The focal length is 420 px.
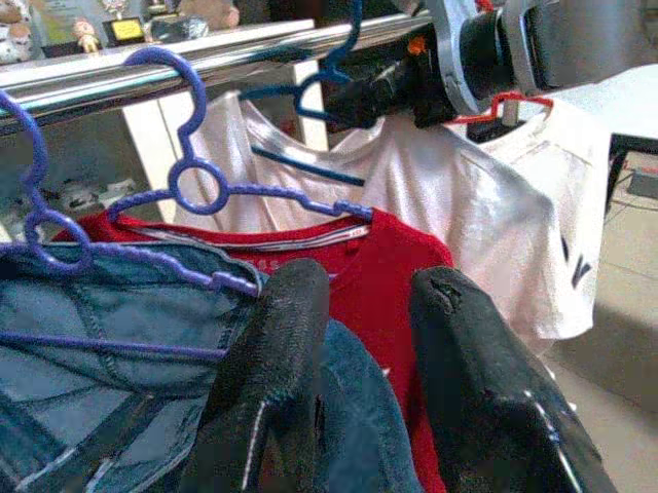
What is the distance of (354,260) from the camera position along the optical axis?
0.985 ft

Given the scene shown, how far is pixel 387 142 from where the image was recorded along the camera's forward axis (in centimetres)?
37.2

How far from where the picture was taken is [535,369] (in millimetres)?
61

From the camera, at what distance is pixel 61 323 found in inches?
9.45

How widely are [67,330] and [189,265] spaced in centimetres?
7.9

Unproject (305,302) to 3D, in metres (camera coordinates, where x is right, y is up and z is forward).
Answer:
(-0.005, -0.010, 0.077)

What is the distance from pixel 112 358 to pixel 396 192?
0.825 feet

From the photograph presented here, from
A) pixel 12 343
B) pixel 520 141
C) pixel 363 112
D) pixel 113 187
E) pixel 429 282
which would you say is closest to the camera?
pixel 429 282

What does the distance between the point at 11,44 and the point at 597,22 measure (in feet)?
3.750

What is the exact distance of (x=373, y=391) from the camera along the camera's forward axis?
0.813ft

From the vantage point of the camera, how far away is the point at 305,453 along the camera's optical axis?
0.063 metres

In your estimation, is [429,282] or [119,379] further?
[119,379]

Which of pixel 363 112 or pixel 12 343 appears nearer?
pixel 12 343

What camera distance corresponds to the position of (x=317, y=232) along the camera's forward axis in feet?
0.955

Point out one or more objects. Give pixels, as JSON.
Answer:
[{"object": "purple hanger", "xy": [196, 186]}]

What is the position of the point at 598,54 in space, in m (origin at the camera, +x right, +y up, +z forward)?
(0.148, 0.108, 0.231)

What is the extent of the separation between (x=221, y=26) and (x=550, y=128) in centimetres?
83.1

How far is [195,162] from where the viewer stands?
0.237 m
